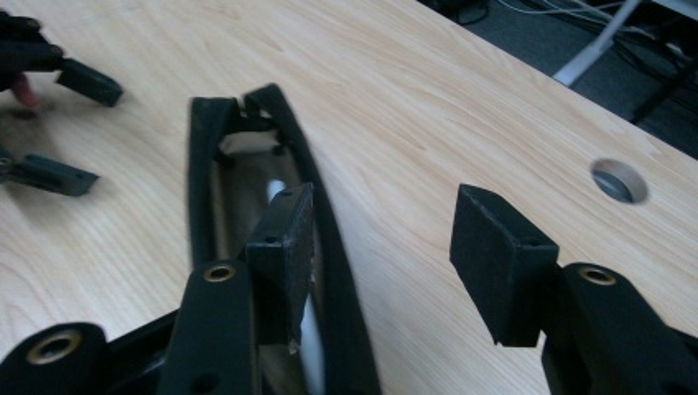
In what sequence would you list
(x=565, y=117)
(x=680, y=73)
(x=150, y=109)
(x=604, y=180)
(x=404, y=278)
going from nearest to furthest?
(x=404, y=278), (x=150, y=109), (x=604, y=180), (x=565, y=117), (x=680, y=73)

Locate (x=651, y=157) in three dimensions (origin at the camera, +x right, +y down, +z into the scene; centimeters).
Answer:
(28.4, -3.7, 33.3)

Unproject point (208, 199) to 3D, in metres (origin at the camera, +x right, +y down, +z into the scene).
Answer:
(-0.071, 0.001, 0.182)

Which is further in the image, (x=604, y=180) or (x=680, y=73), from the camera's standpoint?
(x=680, y=73)

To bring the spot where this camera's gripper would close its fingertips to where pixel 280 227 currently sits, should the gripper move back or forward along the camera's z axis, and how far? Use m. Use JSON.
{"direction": "back", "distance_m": 0.034}

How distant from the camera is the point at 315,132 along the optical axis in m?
0.304

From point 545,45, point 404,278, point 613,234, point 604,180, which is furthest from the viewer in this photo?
point 545,45

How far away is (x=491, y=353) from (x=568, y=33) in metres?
1.902

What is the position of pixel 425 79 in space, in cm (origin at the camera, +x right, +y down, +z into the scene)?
(7.7, -11.8, 35.8)

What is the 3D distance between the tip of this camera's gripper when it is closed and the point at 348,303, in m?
0.063

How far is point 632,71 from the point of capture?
5.016 ft

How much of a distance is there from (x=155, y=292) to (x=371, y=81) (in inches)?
10.11

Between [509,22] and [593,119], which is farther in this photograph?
[509,22]

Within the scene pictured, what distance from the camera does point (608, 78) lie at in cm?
148.0

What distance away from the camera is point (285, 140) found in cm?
27.8

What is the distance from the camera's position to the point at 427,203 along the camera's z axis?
27.6cm

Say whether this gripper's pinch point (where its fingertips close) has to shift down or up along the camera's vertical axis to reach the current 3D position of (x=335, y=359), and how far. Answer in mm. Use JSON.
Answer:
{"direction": "down", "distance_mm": 60}

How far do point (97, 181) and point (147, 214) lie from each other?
0.049 metres

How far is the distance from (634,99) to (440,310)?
1677mm

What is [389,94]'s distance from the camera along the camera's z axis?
34.0 centimetres

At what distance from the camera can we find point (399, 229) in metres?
0.260

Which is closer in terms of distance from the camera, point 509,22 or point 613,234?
point 613,234

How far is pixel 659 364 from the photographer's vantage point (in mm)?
48

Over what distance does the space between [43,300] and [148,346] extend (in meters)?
0.205

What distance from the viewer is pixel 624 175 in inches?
12.75

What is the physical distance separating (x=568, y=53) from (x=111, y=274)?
1858 millimetres

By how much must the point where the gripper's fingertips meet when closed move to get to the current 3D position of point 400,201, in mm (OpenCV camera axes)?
(31, -3, 162)
